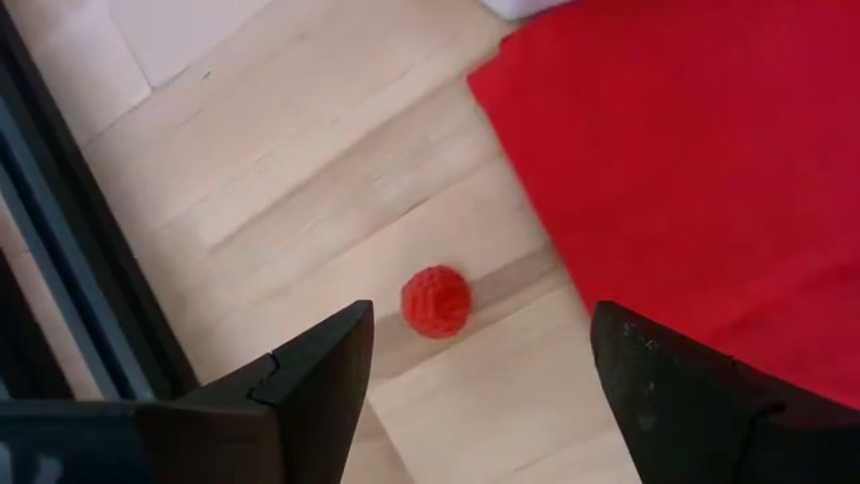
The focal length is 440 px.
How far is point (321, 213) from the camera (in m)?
0.148
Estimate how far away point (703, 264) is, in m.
0.129
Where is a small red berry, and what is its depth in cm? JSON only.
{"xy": [437, 301], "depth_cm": 13.1}
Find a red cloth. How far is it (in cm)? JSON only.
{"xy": [699, 160], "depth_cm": 12.9}
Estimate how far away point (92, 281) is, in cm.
14.6
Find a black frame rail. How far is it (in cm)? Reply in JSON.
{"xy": [81, 296], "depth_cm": 14.8}
